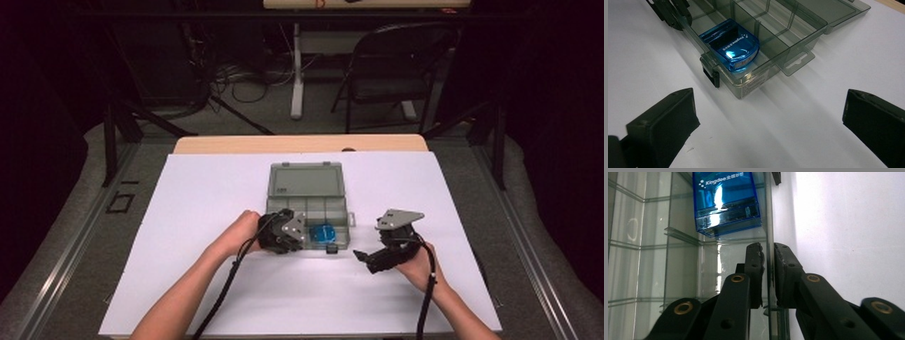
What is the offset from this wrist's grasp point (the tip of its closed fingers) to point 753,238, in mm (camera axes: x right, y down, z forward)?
(-13, -21, 16)

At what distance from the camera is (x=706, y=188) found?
0.383ft

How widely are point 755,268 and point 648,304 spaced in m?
0.12

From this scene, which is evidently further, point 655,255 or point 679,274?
point 655,255

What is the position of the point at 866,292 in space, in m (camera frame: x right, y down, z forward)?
(0.080, 0.027, 0.109)

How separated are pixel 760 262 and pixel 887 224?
0.10m

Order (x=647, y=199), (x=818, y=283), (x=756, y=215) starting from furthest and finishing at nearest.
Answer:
1. (x=647, y=199)
2. (x=756, y=215)
3. (x=818, y=283)

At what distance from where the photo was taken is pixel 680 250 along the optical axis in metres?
0.11

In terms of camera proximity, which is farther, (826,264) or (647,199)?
(647,199)

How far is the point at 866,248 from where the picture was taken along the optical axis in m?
0.11

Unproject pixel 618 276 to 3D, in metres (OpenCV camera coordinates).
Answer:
(-0.121, 0.018, 0.132)

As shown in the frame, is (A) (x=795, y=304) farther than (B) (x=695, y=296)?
No

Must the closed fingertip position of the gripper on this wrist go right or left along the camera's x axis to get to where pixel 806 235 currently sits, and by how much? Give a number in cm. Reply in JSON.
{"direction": "right", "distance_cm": 3.0}

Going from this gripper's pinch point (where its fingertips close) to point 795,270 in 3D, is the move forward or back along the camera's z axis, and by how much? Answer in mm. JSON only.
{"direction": "back", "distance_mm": 38}

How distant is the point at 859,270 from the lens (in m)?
0.11

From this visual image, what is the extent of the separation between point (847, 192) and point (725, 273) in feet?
0.39

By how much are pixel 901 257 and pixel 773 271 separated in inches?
3.82

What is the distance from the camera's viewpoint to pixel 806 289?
0.07 metres

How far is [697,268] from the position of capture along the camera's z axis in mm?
131

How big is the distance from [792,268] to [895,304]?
9.0cm

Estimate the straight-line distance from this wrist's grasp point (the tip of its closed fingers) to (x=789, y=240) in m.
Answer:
0.03

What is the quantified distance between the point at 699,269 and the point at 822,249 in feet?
0.34

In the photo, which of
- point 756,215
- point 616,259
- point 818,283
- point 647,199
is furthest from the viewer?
point 647,199

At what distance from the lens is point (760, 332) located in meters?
0.12

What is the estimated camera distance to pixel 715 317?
51 mm

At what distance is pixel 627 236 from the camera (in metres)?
0.14

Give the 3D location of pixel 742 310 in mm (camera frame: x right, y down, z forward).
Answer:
(-5, 19, 54)
